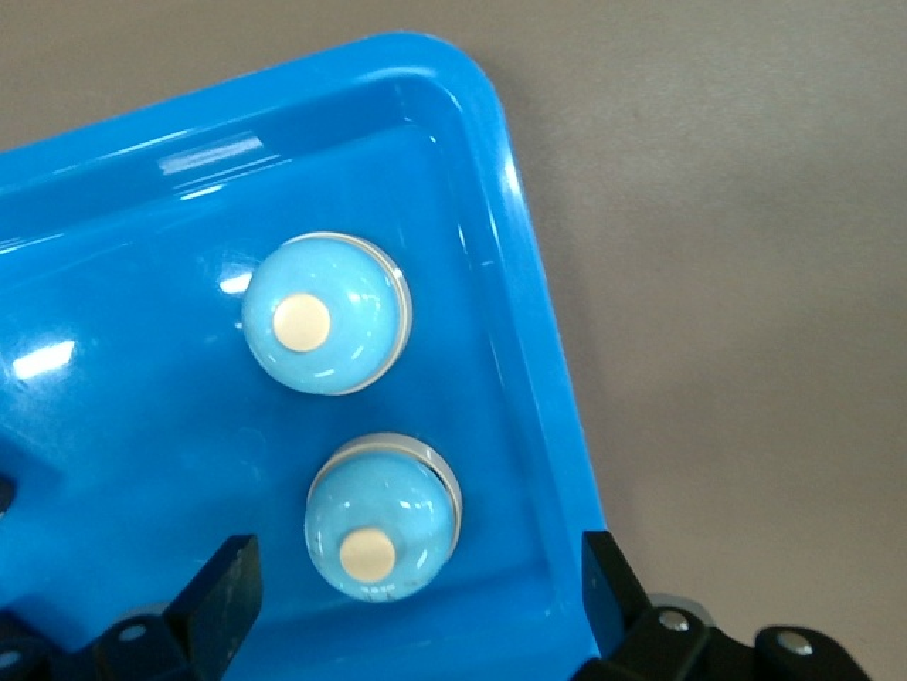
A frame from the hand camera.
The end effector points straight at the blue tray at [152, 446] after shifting 12.3 cm left and 0.5 cm up.
